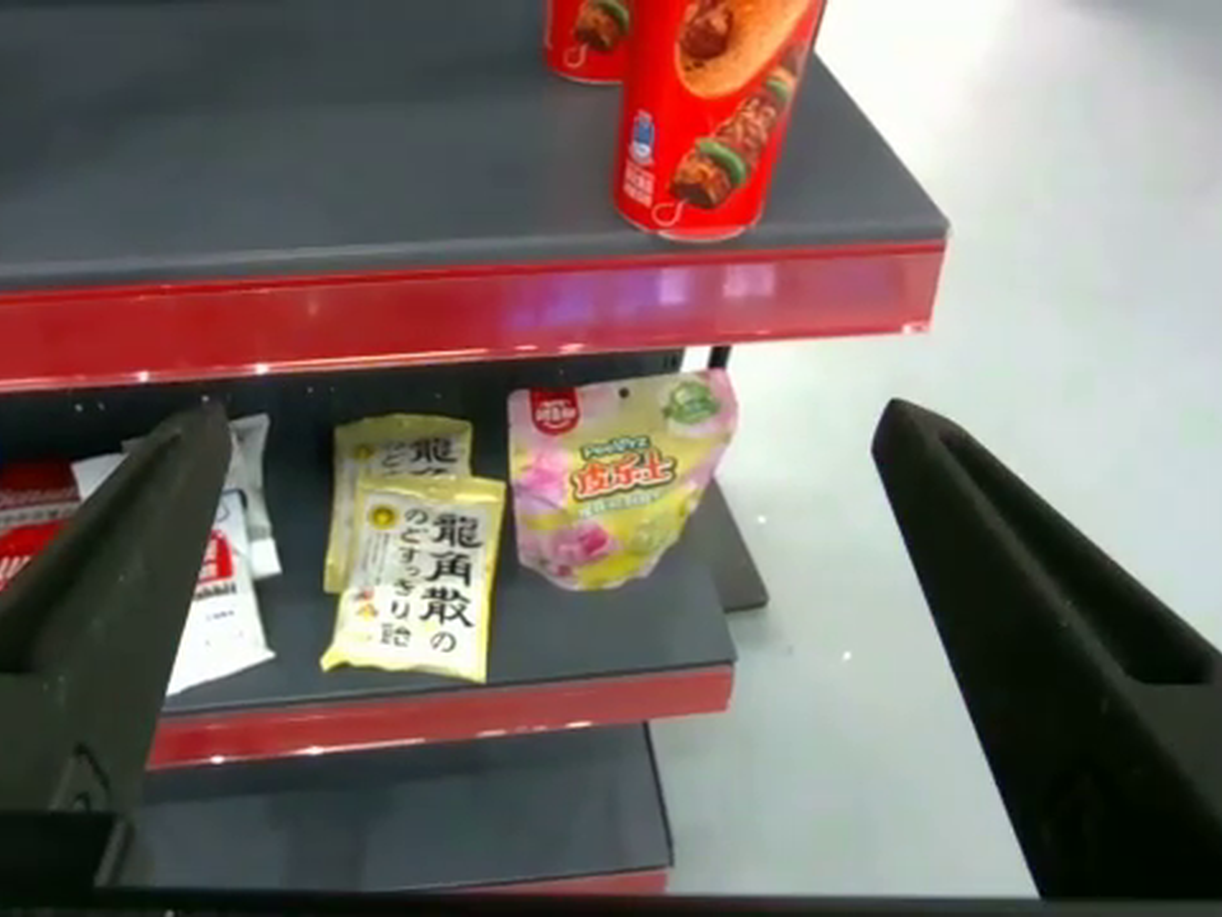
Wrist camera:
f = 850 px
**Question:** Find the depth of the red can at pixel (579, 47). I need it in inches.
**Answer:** 17.3 inches

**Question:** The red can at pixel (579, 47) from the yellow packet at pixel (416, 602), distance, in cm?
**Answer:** 43.6 centimeters

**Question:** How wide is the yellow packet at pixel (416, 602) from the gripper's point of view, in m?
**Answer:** 0.119 meters

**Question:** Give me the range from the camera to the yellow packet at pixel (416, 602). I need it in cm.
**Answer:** 69.9 centimeters

